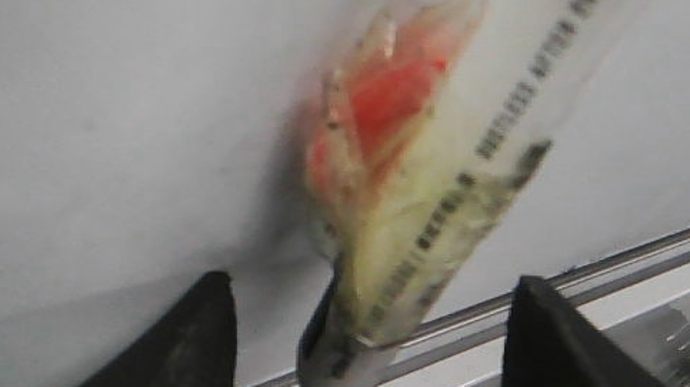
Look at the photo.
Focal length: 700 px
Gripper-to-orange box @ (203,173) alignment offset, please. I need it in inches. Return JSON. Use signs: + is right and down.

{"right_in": null, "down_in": null}

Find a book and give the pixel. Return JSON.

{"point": null}

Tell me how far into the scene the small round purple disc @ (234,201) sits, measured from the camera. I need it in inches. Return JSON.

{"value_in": null}

